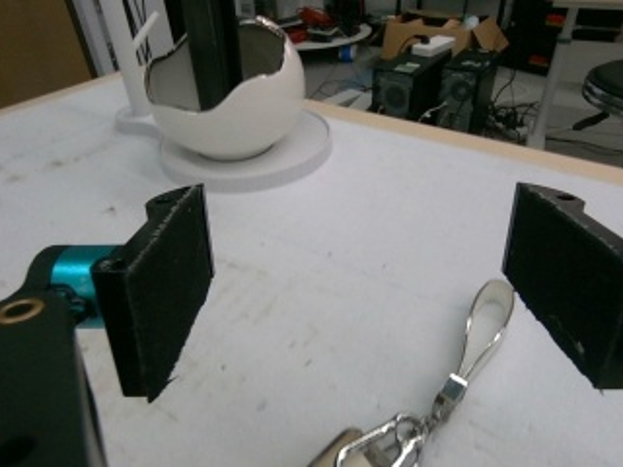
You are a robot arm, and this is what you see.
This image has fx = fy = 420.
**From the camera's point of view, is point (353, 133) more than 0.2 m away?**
Yes.

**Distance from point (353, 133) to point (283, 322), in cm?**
The distance from point (283, 322) to point (353, 133) is 25.9 cm.

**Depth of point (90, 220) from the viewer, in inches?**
Along the camera's viewing axis, point (90, 220) is 13.4 in out.

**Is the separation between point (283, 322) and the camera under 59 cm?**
Yes.

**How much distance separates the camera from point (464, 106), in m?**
From where the picture was taken, point (464, 106) is about 1.633 m away.

